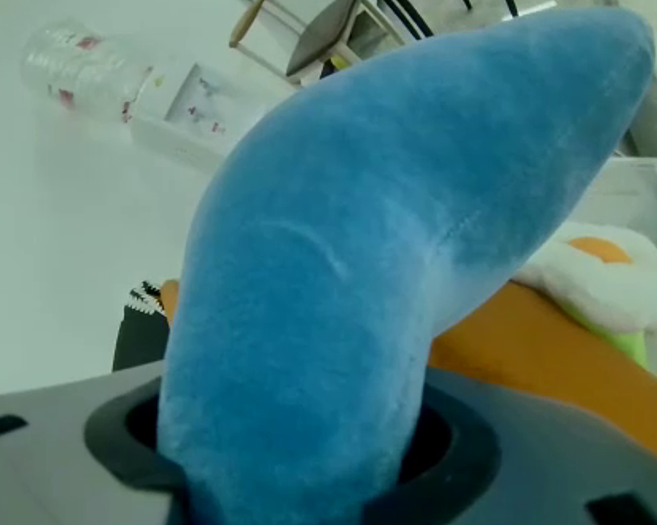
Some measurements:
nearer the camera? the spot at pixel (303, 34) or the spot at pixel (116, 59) The spot at pixel (116, 59).
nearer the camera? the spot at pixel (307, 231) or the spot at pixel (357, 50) The spot at pixel (307, 231).
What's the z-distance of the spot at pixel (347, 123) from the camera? Approx. 0.069 m.
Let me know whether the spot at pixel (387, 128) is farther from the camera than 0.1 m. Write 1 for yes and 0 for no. 0
